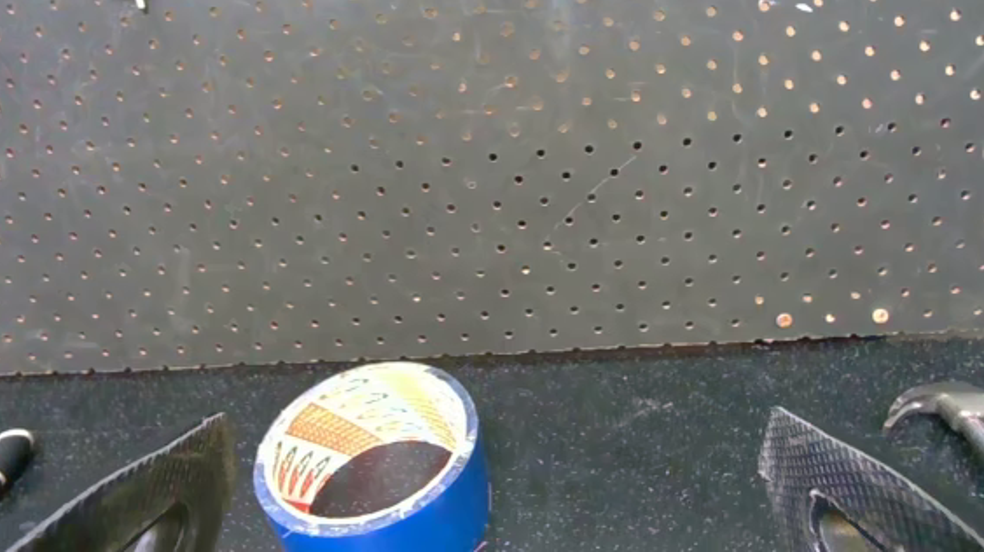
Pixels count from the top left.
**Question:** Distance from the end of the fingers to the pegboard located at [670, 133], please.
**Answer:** approx. 9.3 inches

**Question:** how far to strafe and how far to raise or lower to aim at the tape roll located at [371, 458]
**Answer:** 2.6 inches left; 6.2 inches down

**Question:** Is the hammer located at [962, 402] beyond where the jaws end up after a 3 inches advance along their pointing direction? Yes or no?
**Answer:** yes

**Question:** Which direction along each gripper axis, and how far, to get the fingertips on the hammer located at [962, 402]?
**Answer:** 8.3 inches right; 4.6 inches down; 5.0 inches forward

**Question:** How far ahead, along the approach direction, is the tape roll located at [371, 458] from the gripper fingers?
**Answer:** approx. 5.0 inches

